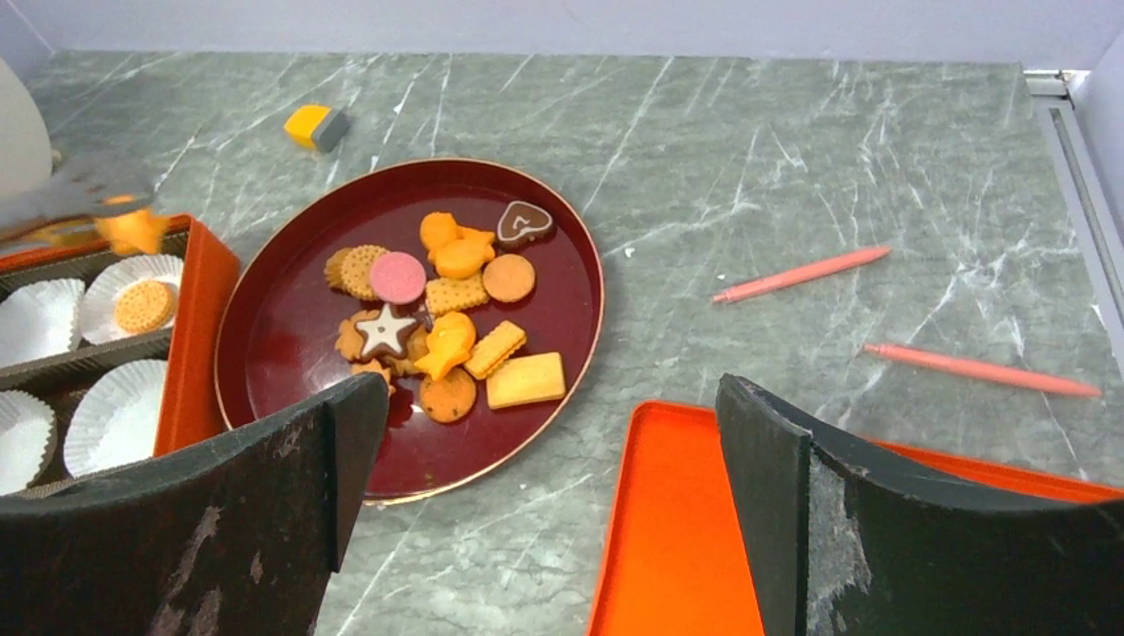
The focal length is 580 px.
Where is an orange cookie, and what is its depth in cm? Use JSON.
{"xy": [447, 396], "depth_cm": 41.1}
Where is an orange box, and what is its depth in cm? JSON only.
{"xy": [192, 423], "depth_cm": 39.8}
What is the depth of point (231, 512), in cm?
8.3
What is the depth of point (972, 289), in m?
0.42
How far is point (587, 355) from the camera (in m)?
0.41
